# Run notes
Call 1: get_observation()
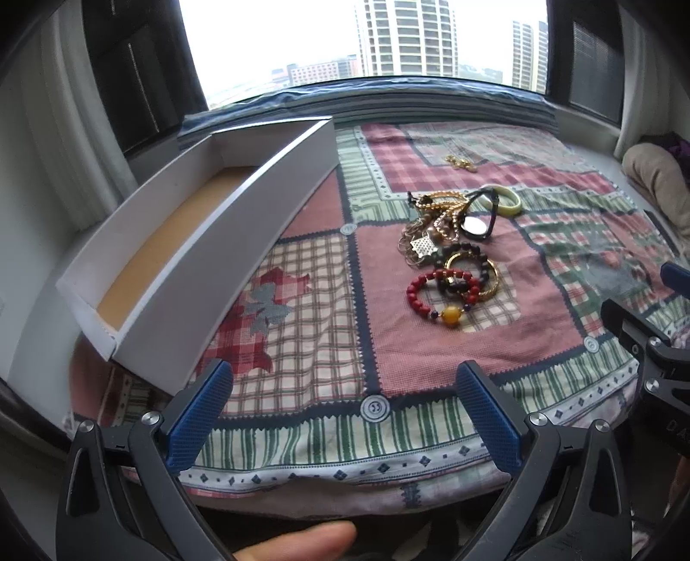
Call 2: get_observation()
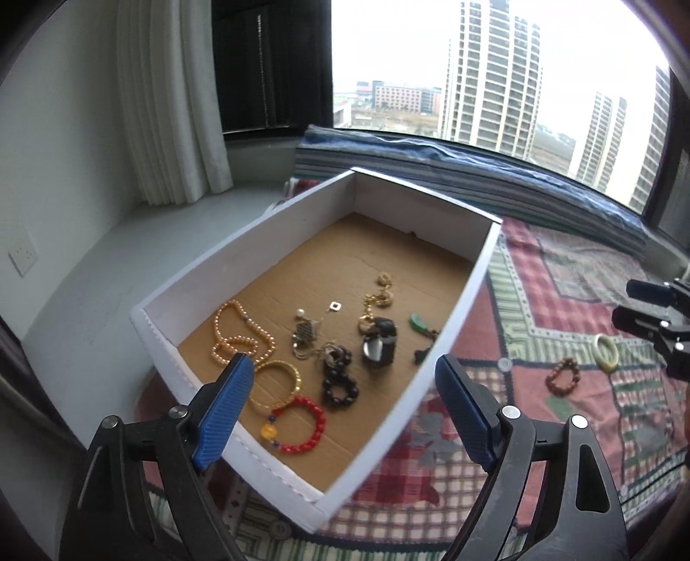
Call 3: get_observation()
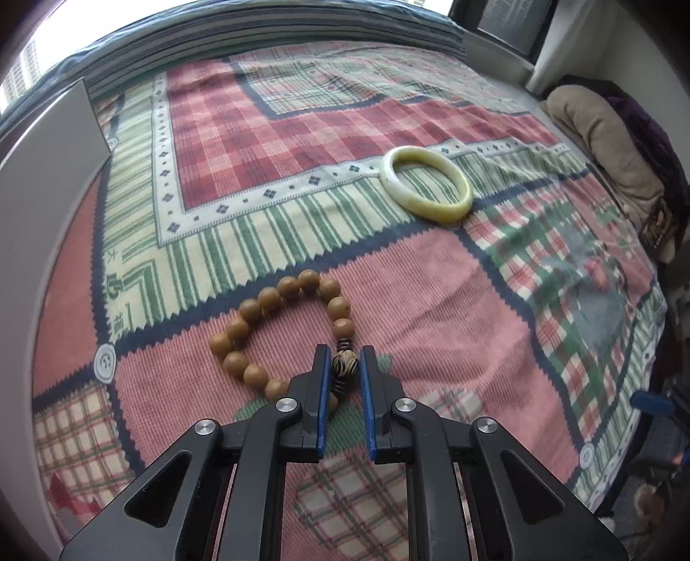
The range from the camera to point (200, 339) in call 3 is 12 centimeters.
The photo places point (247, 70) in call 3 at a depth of 25 centimeters.
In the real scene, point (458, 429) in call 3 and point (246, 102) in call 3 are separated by 32 centimeters, point to point.
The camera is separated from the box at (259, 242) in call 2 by 39 centimeters.
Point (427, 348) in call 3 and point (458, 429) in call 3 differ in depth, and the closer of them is point (458, 429) in call 3.
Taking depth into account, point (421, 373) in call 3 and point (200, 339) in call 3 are 11 centimeters apart.
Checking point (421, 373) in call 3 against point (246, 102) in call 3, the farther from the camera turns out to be point (246, 102) in call 3.
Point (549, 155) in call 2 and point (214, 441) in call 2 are 98 centimeters apart.
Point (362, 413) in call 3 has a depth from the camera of 12 centimeters.
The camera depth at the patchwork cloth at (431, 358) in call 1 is 22 centimeters.
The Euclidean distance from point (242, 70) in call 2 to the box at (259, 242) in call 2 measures 67 centimeters.
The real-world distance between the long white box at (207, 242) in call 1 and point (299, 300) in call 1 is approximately 11 centimeters.
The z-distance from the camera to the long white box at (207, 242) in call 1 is 24 centimeters.
